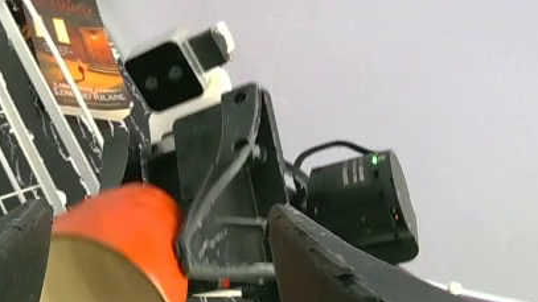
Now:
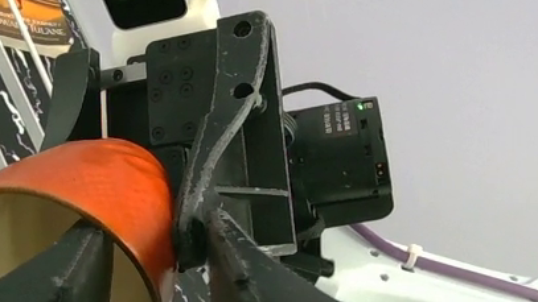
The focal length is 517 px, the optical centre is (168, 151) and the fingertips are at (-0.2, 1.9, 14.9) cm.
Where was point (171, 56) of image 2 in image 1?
[192, 128]
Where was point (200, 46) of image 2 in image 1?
[213, 117]
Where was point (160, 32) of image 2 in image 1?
[185, 110]
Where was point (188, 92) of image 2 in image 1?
[207, 154]
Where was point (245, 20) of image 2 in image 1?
[241, 91]
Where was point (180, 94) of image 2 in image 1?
[201, 156]
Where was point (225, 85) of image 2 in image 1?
[228, 142]
